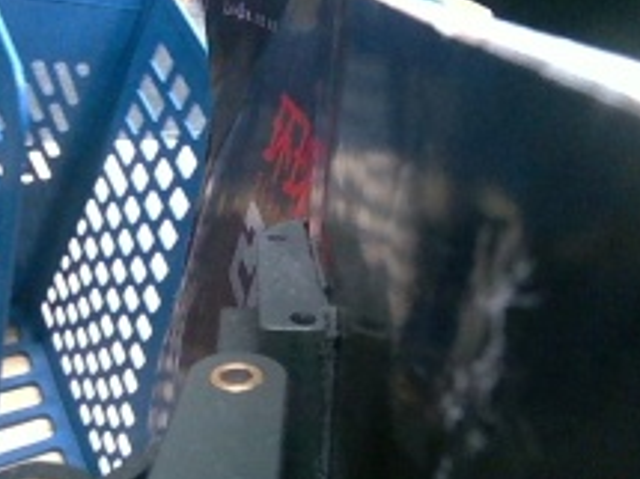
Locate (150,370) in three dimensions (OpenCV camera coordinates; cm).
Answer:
(-8.7, 6.7, 32.3)

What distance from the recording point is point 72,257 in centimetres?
37.4

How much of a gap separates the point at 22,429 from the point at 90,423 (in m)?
0.050

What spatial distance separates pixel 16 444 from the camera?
0.384 metres

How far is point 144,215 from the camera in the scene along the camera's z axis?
311mm

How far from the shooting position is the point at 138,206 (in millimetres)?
313

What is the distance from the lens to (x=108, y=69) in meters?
0.307

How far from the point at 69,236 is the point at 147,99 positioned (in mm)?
121

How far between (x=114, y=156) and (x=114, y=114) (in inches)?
0.84

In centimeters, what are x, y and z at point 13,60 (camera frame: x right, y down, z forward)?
(-9.9, -5.8, 19.9)

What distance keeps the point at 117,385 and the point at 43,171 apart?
0.125 m

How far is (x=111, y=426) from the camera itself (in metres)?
0.361

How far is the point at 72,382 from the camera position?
1.292 ft

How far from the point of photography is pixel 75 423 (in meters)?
0.399

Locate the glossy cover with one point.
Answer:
(552, 328)
